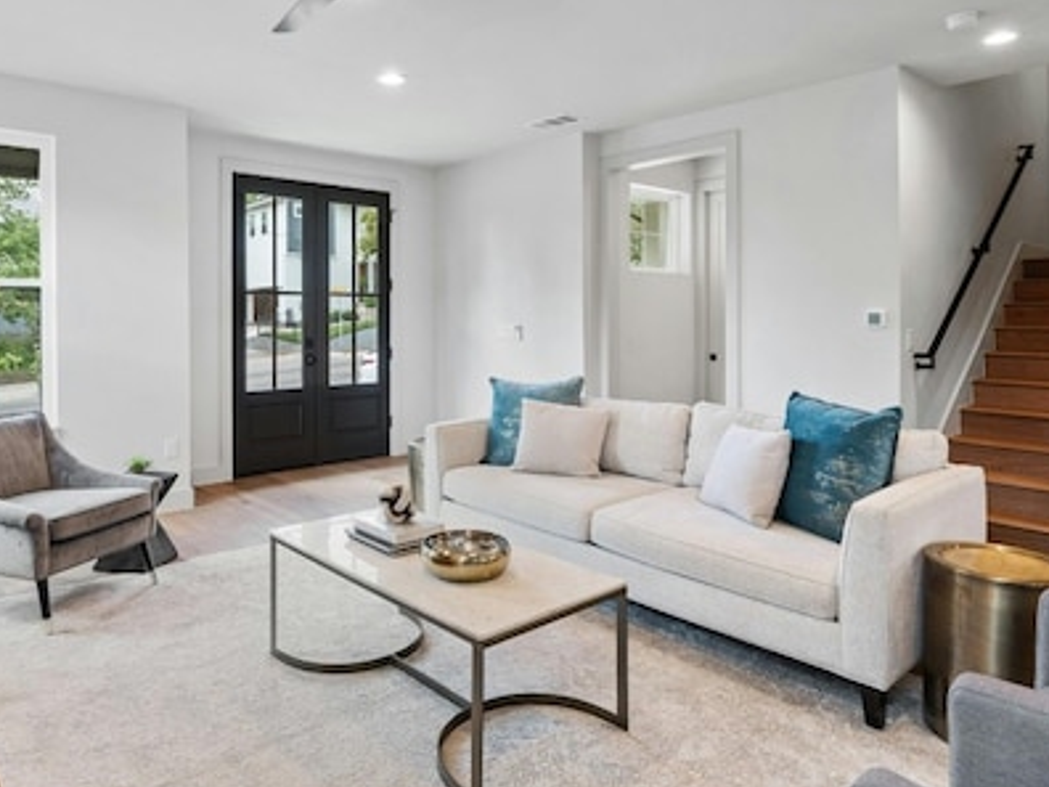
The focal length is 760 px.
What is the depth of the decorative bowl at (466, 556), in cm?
235.7
